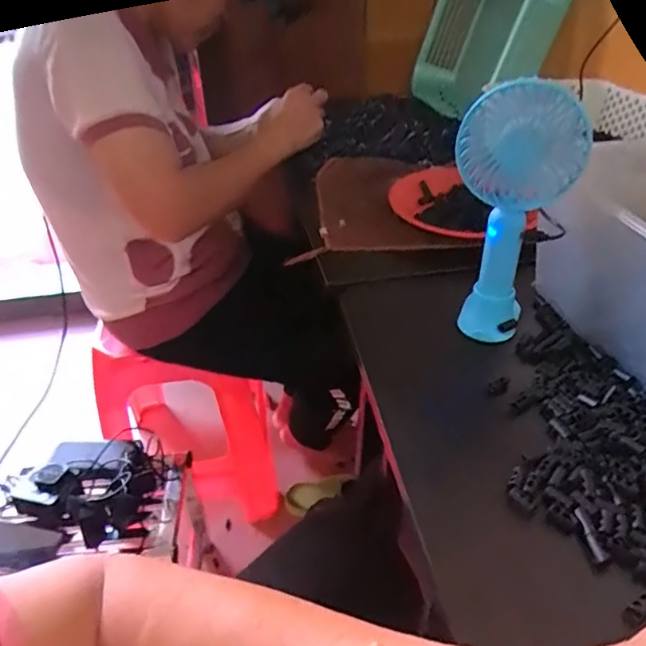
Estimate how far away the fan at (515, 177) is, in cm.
46.8
